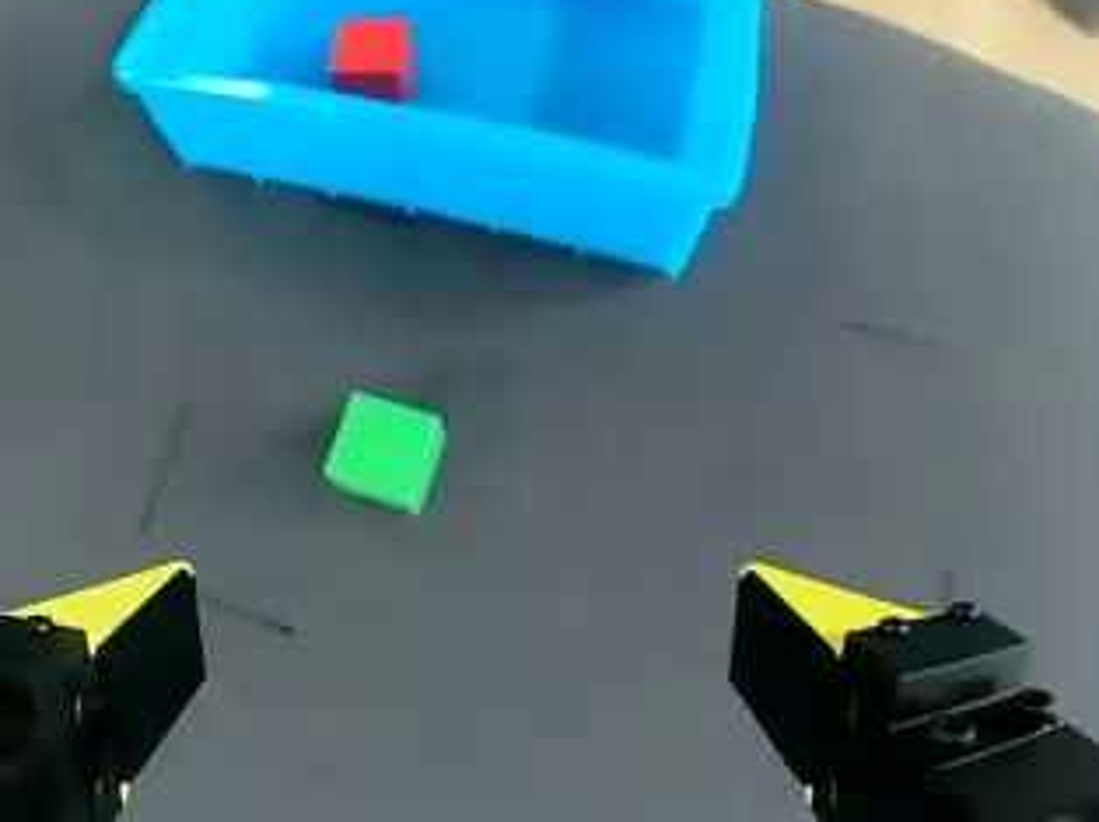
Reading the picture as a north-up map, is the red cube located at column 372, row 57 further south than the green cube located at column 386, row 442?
no
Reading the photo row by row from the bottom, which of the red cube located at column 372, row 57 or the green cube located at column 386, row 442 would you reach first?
the green cube
